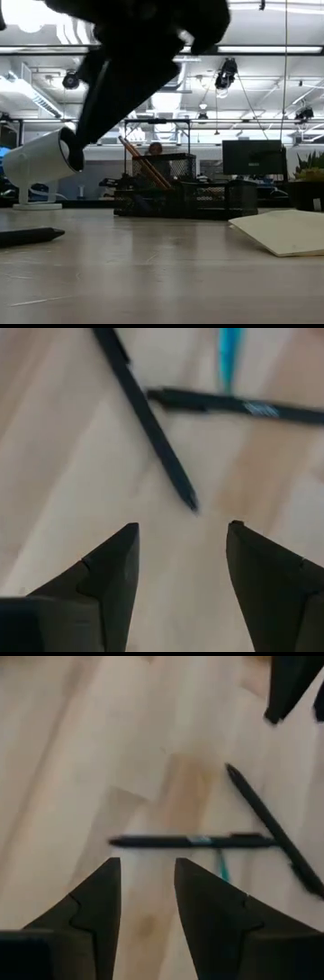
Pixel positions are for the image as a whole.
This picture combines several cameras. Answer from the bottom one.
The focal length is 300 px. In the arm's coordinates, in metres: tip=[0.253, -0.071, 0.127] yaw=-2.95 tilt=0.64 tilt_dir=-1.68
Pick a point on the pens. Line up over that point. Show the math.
Pens: pixel (194, 842)
Spot straight below the gripper: (102, 884)
Error right in the picture ≈ 0.078 m
Error up in the picture ≈ 0.036 m
Picture right, in the arm's axes = (cos(yaw), sin(yaw)) = (cos(-2.95), sin(-2.95)) = (-0.982, -0.190)
Picture up, in the arm's axes = (-sin(yaw), cos(yaw)) = (0.190, -0.982)
Move = error right × picture right + error up × picture up = 0.078 × (-0.982, -0.190) + 0.036 × (0.190, -0.982) = (-0.070, -0.050) m
New position = tip + move = (0.253, -0.071) + (-0.070, -0.050) = (0.183, -0.121) m
Length of the move = √((-0.070)² + (-0.050)²) = 0.086 m
Lined up before the move (within 0.02 m)? 0.086 ≥ 0.02, so no
